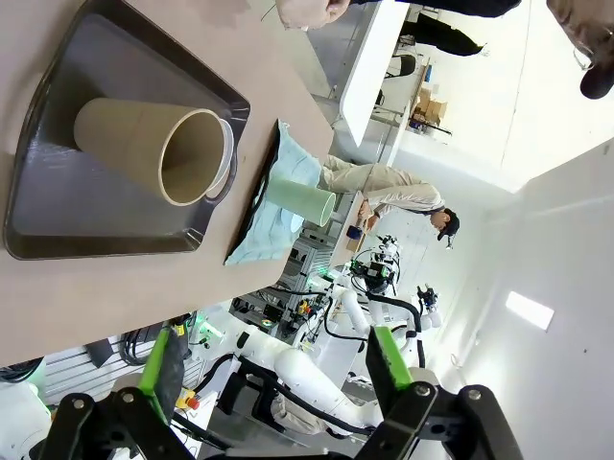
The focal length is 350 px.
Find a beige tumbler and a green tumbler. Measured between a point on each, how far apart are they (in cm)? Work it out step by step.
Beige tumbler: at (127, 134), depth ≈ 26.4 cm
Green tumbler: at (308, 201), depth ≈ 81.2 cm
Gap in the image plane ≈ 16.8 cm
Depth gap = 81.2 - 26.4 = 54.8 cm
Total distance = √(gap in the image plane² + depth gap²) = √(16.8² + 54.8²) = 57.3 cm
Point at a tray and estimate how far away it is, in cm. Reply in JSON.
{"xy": [73, 208], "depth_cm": 35.1}
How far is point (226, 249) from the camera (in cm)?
79.5
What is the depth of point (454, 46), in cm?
354.9
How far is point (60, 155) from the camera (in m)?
0.307
